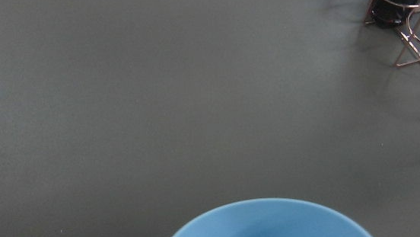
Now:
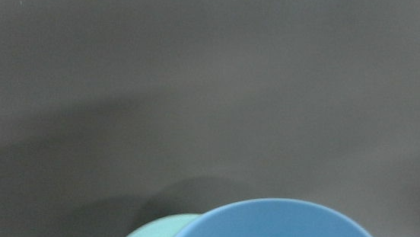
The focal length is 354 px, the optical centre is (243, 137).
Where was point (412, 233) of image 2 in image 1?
out of view
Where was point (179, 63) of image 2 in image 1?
hidden
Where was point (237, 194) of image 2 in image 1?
out of view
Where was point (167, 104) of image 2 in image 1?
out of view
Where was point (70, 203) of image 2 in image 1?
out of view
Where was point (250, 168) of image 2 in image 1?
out of view
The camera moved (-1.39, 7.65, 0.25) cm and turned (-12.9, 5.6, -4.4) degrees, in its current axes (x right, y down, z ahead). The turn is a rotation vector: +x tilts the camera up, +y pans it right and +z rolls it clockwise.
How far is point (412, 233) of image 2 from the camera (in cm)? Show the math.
In image 1: out of view, so can't triangulate
Depth by eye ≈ 35.1 cm
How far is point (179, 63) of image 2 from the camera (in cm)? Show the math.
In image 1: hidden, so can't triangulate
Depth by eye ≈ 35.8 cm
